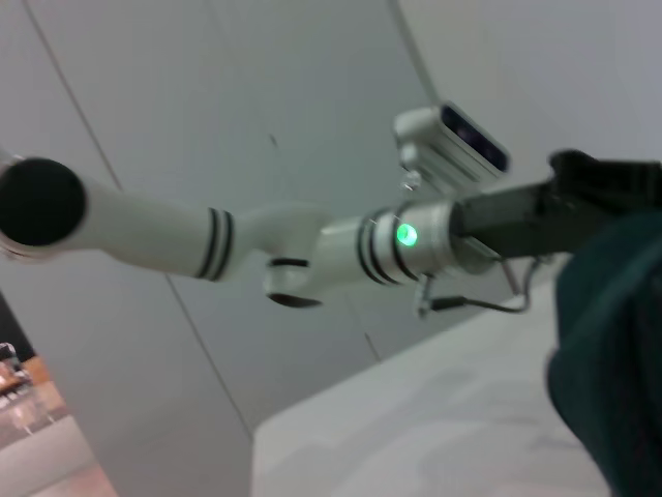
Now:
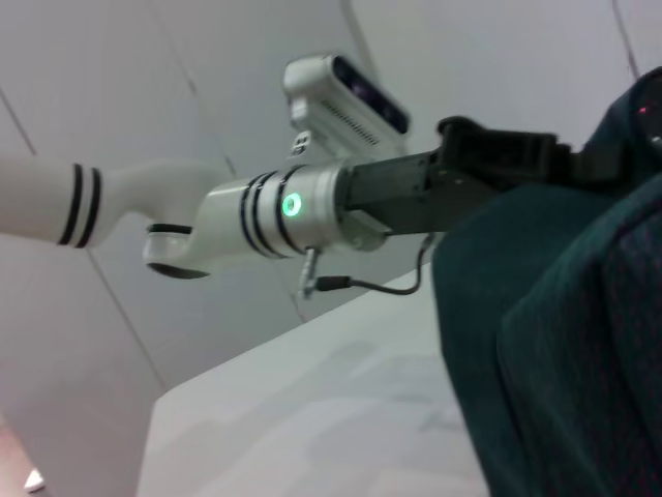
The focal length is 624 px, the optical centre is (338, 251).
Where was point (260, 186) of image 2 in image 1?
[374, 221]
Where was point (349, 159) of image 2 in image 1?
[458, 194]
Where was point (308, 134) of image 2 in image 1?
[417, 173]
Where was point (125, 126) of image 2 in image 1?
[213, 175]
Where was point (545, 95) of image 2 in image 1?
[629, 133]
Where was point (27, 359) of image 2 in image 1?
[119, 395]
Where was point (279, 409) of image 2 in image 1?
[385, 432]
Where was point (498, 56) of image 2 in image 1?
[578, 97]
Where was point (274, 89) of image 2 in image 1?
[351, 136]
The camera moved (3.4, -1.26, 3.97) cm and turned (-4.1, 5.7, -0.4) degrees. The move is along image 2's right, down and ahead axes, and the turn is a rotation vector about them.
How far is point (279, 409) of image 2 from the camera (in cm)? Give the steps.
In image 1: (385, 432)
Lens distortion: small
Corrected for the turn = (385, 432) rotated by (4.1, -5.7, 0.4) degrees = (321, 384)
Shift in x = 321 - 279 = 42 px
Pixels from centre = 321 - 338 = -17 px
Depth = (focal length · move right - pixels from centre · move ahead) / shift = (624 · 3.4 - (-17) · 3.97) / 42 = (2121.6 - (-67.49)) / 42 = 2189.09 / 42 = 52.1 cm
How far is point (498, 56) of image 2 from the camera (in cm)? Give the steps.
In image 1: (578, 97)
Lens distortion: small
Corrected for the turn = (578, 97) rotated by (4.1, -5.7, 0.4) degrees = (514, 56)
Shift in x = 514 - 498 = 16 px
Pixels from centre = 514 - 338 = 176 px
Depth = (focal length · move right - pixels from centre · move ahead) / shift = (624 · 3.4 - 176 · 3.97) / 16 = (2121.6 - 698.72) / 16 = 1422.88 / 16 = 88.9 cm
